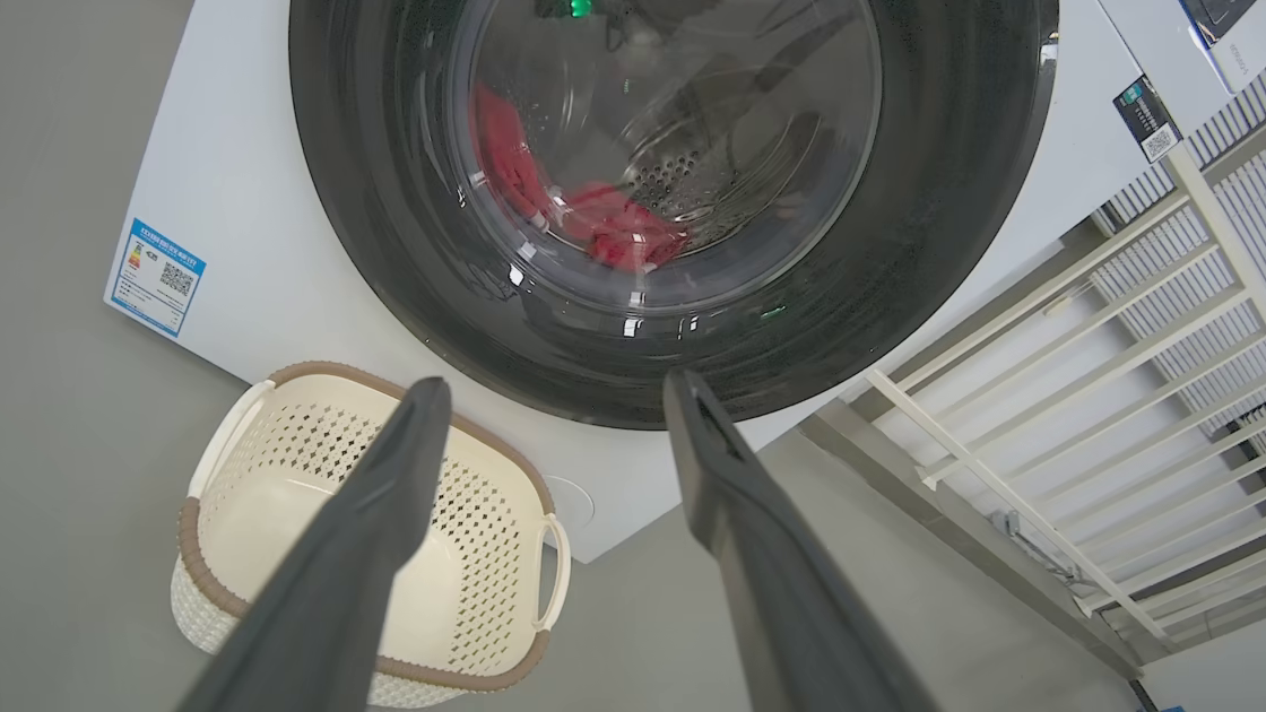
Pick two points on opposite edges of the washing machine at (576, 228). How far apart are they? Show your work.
Actual size ~ 71.2 cm
Edge pixels: (123, 228), (1067, 228)
Size in pixels = 1067 - 123 = 944 px
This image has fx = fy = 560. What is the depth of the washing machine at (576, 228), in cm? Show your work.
Distance from the camera = focal length * actual size / size in pixels = 560 * 71.2 / 944 = 42.2 cm
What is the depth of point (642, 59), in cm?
39.7
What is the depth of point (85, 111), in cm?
62.6
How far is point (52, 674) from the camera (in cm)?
32.6
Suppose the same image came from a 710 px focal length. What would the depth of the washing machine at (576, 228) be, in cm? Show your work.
Distance from the camera = focal length * actual size / size in pixels = 710 * 71.2 / 944 = 53.6 cm
